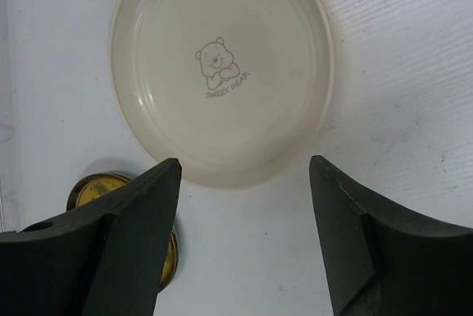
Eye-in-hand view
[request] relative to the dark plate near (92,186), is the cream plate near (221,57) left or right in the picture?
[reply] right
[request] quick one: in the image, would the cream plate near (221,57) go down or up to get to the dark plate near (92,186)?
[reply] down
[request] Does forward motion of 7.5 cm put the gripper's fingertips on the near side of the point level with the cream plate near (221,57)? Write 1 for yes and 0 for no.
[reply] 1
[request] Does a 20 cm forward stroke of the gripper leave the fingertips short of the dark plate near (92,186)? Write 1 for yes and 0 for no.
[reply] 0
